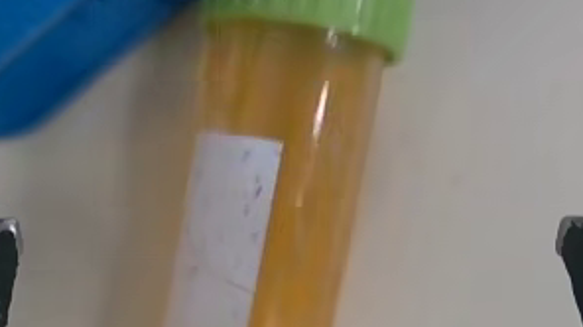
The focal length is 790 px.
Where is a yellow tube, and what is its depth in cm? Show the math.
Pixel: (290, 85)
Edge pixels: (174, 282), (333, 313)
Size in the image = √((333 - 174)² + (313 - 282)²) = 162 px
Physical size ≈ 2.6 cm
Depth = focal length × physical size / size in the image = 790 × 2.6 / 162 = 12.7 cm
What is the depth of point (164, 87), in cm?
14.6
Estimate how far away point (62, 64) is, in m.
0.136
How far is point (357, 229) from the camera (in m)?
0.144
